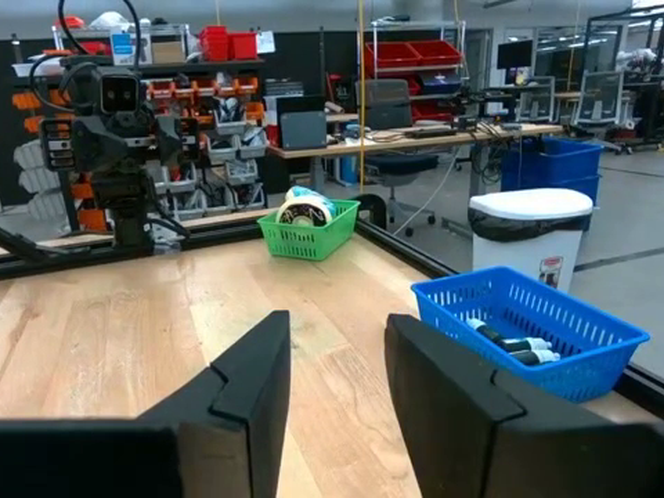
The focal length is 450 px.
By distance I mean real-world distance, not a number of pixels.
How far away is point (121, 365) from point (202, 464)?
42.9 cm

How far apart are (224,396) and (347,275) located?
1.770 feet

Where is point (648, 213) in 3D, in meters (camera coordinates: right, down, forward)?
(2.322, -0.260, 3.496)

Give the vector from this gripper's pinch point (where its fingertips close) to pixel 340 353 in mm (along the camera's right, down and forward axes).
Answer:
(7, 80, 317)

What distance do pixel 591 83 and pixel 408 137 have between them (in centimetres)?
345.1

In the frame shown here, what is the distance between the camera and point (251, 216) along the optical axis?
829 mm

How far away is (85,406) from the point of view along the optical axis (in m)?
0.36

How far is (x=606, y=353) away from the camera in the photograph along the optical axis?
33.2 cm

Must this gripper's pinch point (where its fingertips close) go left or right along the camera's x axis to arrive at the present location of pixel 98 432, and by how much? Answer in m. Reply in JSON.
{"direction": "left", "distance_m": 0.019}

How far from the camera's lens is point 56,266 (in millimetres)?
643

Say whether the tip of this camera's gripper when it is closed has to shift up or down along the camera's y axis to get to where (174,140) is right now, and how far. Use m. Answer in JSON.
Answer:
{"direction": "up", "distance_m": 0.145}

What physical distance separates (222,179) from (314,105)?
1.987 feet

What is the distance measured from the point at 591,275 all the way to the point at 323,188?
1.55 metres

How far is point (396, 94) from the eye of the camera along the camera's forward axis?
326.0 cm

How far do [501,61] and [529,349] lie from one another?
5.20 m

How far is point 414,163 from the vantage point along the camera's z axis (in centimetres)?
316.1

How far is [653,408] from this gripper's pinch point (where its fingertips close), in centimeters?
34.7

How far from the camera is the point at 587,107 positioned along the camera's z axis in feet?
16.50

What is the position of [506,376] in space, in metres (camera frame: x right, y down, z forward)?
(0.028, 0.020, 0.073)

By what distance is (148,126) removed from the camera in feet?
1.72

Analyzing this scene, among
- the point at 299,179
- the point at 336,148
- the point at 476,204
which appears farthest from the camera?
the point at 299,179

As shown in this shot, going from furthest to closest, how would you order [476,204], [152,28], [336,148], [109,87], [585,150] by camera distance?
[585,150], [336,148], [152,28], [476,204], [109,87]

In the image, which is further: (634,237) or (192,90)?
(634,237)

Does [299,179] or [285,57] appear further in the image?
[299,179]

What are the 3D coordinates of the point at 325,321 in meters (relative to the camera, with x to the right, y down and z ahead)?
(-0.008, 0.078, 0.485)

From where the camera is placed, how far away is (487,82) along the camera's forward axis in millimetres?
4973

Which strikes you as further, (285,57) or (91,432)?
(285,57)
